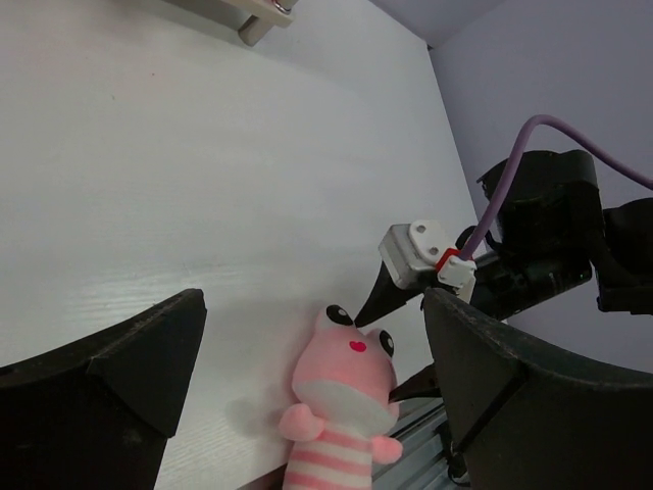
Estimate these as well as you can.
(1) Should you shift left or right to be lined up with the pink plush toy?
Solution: The answer is right.
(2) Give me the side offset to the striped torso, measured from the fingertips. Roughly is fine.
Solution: 1 centimetre to the right, more or less.
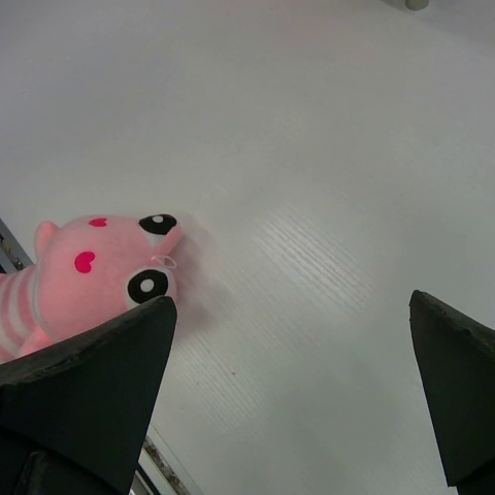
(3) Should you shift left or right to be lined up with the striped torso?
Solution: The answer is left.
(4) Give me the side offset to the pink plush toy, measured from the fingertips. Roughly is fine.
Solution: 14 centimetres to the left, more or less.
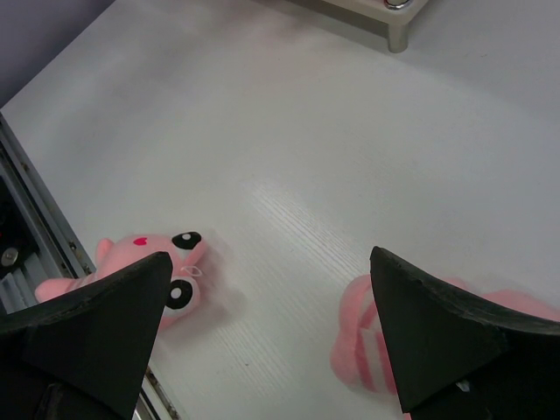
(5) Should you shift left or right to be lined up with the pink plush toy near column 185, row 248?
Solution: The answer is left.
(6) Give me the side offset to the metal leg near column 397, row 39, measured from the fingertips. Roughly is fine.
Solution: 14 centimetres to the right, more or less.
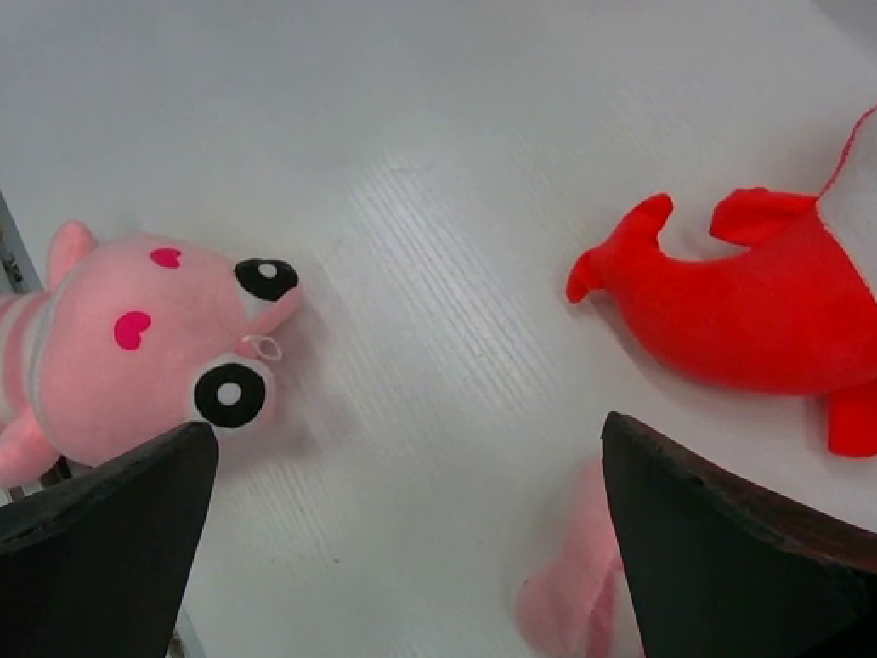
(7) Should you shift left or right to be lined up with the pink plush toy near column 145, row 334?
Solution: The answer is left.
